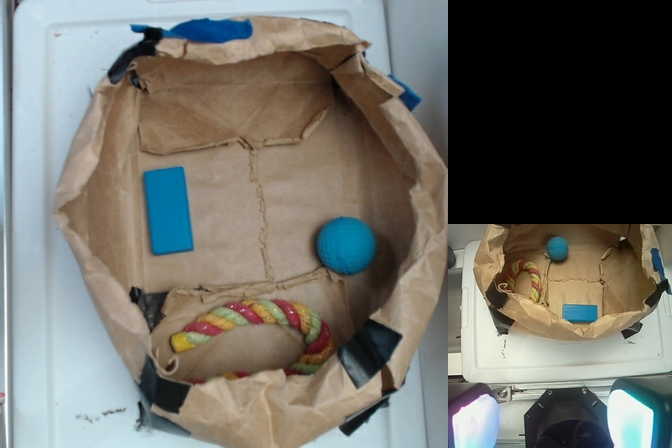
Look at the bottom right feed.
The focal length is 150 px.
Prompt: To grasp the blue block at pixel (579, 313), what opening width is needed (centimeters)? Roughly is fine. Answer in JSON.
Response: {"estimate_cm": 3}

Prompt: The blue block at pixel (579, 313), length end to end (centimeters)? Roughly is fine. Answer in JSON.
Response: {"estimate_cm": 6}

